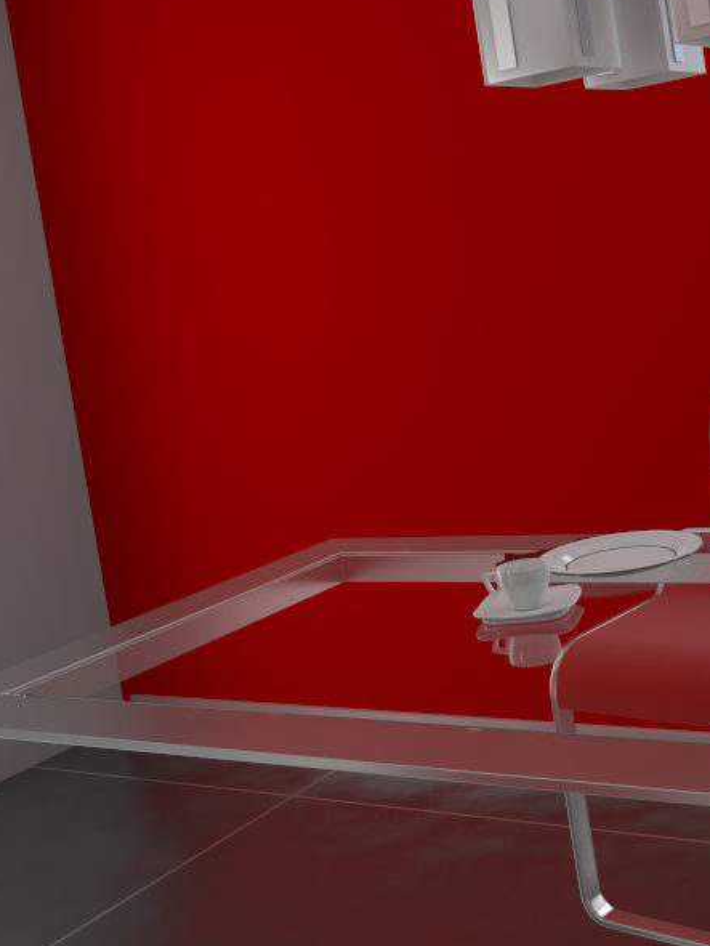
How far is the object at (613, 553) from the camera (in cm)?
181.4
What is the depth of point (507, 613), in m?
1.631
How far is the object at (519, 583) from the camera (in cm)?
164.4
